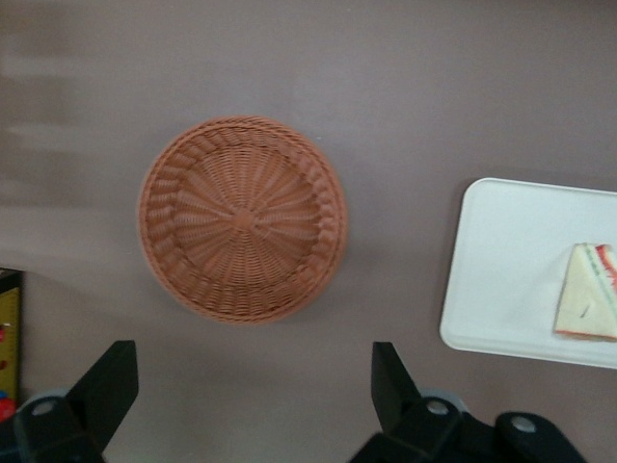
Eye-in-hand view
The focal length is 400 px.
How far must the jaws travel forward to reach the level of the basket at (244,210) (centimetres)?

44.1

On which side, left or right, of the fingers is the basket at (244,210)?

left

